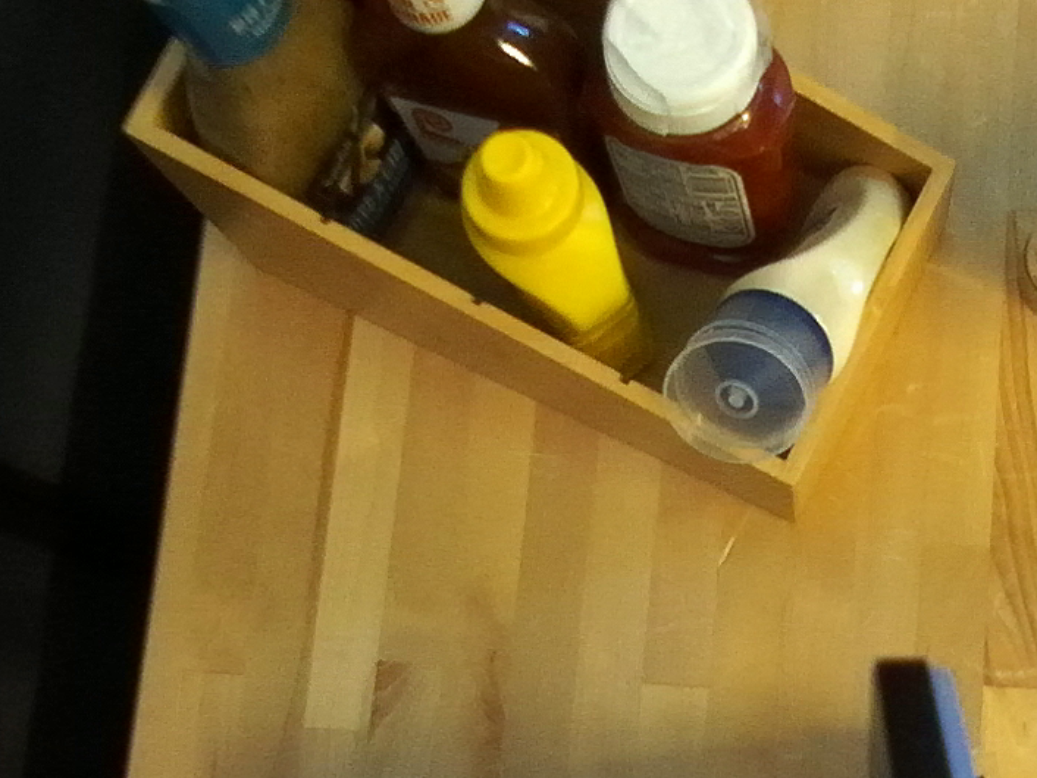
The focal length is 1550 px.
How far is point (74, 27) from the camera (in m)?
0.853
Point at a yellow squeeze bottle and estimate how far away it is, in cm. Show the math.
Position in the image: (539, 228)
Opposite edges: (519, 288), (607, 215)
Span in the image = sqrt((607 - 519)^2 + (288 - 215)^2) = 114 px
True span ≈ 4.0 cm
Distance = focal length * true span / span in the image = 1550 * 4.0 / 114 = 54.4 cm
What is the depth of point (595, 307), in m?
0.568
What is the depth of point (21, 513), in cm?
82.3
